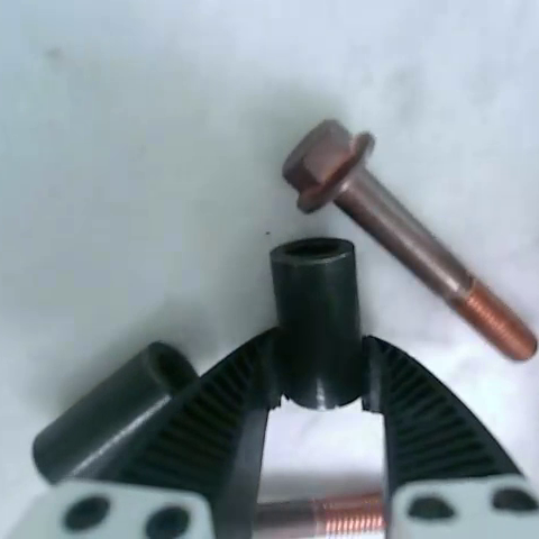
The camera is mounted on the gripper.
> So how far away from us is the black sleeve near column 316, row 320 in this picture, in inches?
4.2 inches, roughly.
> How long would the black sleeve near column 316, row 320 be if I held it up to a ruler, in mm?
Looks like 38 millimeters.
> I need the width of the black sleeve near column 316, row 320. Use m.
I'd put it at 0.018 meters.
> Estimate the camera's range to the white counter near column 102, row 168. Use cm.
About 10.5 centimeters.
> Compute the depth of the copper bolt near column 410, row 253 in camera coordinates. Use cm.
Depth: 11.5 centimeters.
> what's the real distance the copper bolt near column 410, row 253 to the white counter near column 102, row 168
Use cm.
About 6.8 centimeters.
